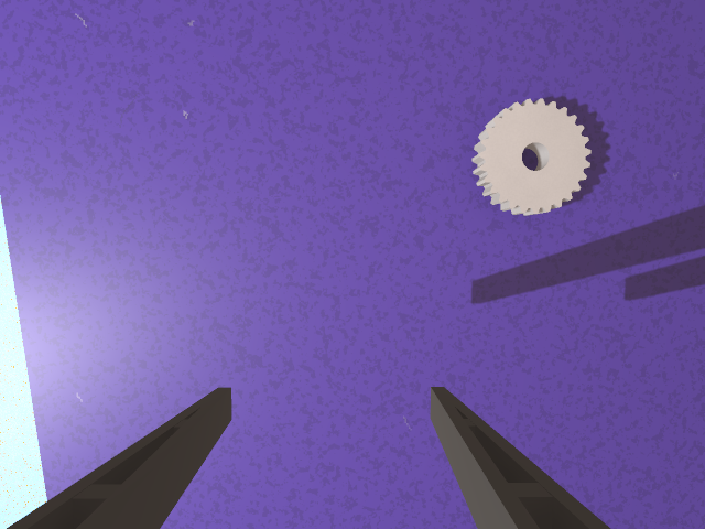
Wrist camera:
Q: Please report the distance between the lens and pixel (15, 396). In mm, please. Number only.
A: 758
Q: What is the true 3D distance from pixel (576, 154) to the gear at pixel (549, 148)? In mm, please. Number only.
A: 13
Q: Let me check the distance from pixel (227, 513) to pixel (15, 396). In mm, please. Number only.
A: 981
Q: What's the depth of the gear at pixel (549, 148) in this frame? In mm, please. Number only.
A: 143
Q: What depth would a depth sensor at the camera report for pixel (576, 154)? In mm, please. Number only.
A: 144
